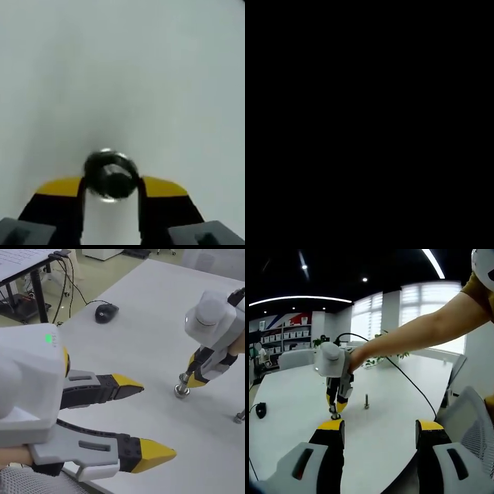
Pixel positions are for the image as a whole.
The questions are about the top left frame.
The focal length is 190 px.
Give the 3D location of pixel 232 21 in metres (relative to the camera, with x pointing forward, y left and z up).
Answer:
(0.211, -0.159, 0.132)

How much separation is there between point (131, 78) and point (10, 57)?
12.0 centimetres

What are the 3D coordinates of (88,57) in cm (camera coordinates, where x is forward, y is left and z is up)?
(17.0, 3.1, 6.1)

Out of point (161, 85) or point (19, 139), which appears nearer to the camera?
point (19, 139)

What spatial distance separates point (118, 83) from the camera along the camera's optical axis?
173 millimetres

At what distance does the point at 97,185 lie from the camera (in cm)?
12.0

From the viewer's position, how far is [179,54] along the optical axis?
0.617 feet

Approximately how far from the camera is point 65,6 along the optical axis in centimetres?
17.0

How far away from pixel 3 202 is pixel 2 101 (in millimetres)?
96

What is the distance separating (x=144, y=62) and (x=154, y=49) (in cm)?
1.9

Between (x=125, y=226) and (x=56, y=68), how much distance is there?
0.527ft

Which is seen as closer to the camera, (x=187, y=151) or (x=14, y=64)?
(x=14, y=64)

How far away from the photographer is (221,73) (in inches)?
7.75

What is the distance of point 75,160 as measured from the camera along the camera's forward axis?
6.35 inches

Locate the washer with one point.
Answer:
(110, 174)

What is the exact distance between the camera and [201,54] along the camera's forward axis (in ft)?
0.635

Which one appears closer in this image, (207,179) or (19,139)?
(19,139)

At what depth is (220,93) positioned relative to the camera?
194 mm
